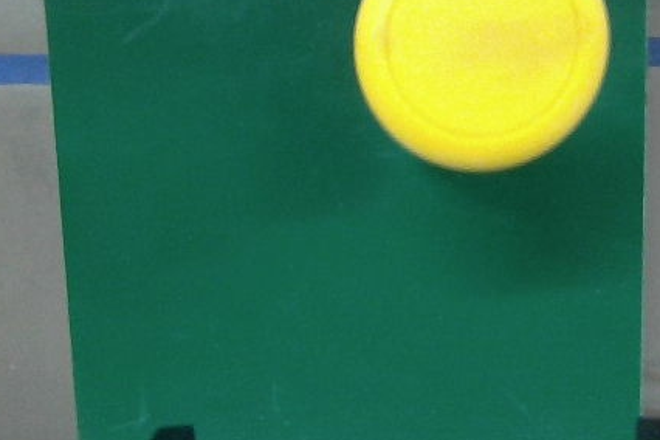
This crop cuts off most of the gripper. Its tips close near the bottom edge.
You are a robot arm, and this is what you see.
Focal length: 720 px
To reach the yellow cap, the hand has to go right.
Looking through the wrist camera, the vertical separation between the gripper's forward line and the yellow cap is 87 millimetres up.
